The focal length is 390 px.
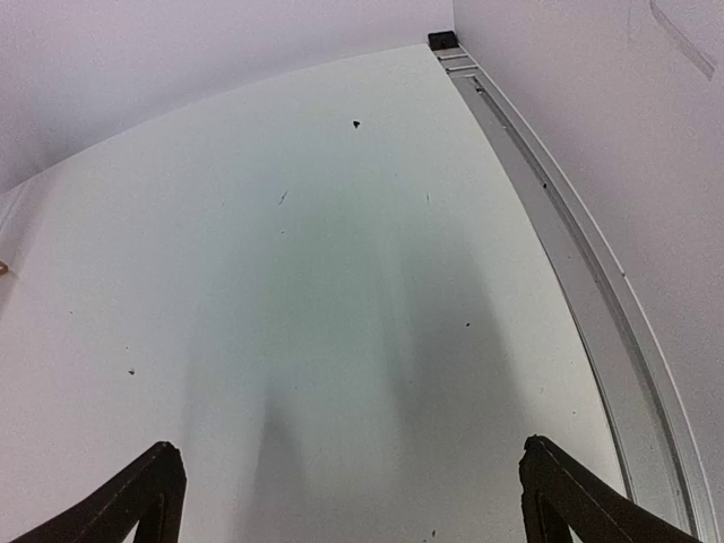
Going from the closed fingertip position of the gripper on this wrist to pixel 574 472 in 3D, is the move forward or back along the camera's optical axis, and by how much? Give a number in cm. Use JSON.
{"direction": "back", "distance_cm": 2.3}

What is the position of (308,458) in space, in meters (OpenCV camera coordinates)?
(-0.019, 0.076, 0.146)

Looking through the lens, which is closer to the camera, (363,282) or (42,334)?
(363,282)

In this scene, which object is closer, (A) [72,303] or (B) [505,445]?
(B) [505,445]

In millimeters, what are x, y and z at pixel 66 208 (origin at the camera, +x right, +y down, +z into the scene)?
(-286, -63, 310)

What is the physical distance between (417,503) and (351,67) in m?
0.356

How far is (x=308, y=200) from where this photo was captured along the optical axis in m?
0.235

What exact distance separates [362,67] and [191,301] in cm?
26.7

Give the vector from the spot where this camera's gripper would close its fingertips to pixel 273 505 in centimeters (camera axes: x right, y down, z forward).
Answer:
(-3.2, 4.3, 4.3)

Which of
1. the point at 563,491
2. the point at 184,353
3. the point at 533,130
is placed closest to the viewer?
the point at 563,491

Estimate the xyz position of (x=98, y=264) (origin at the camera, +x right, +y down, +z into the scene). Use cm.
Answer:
(-18.9, -0.6, 24.6)

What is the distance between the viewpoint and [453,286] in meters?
0.180

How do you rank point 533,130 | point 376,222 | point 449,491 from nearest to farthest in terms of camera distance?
point 449,491 < point 376,222 < point 533,130

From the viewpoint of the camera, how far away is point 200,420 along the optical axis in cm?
16.4

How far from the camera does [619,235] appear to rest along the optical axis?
0.174m

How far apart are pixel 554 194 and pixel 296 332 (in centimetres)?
16.7

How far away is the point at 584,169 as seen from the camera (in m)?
0.197

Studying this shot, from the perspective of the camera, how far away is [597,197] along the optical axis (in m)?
0.189

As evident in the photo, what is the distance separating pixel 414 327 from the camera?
0.566 feet

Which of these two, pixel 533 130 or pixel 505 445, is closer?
pixel 505 445

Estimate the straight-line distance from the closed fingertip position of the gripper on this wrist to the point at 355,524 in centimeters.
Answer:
5.6

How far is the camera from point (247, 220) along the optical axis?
9.30 inches

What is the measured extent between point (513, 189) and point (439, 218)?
49mm

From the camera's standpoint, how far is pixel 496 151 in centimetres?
23.4

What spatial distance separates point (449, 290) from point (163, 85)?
1.297ft

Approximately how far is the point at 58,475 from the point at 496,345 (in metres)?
0.242

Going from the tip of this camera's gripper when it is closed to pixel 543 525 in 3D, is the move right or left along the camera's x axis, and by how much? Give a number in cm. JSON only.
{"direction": "right", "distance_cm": 4.9}
